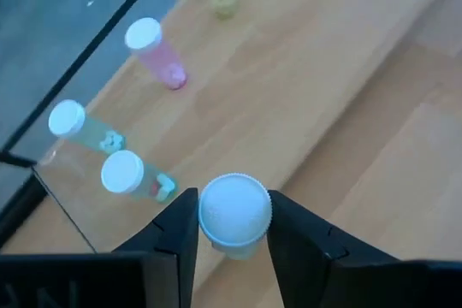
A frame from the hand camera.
**Camera's view: is leftward or rightward the way to push the pink bottle seen at (148, 45) so it ends up touching the little bottle seen at (72, 124)?**
leftward

**Suppose the robot wants the little bottle seen at (72, 124) to leave its view as fast as possible. Should it rotate the camera left or right?**
right

**Suppose the planner flips the frame vertically. Which side, right or left, holds the pink bottle seen at (148, 45)?**
left

